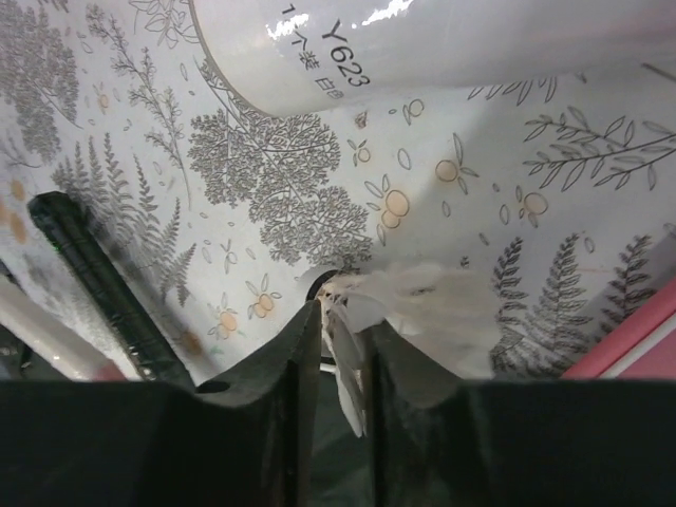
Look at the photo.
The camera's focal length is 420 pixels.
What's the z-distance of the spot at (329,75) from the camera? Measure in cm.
approximately 11.2 cm
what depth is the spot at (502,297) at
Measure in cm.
approximately 15.8 cm
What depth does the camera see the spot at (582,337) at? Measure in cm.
approximately 14.7 cm
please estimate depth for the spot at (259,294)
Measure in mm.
approximately 226 mm
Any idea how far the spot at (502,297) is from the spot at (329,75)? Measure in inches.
approximately 4.0 in
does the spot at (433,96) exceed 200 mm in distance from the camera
no
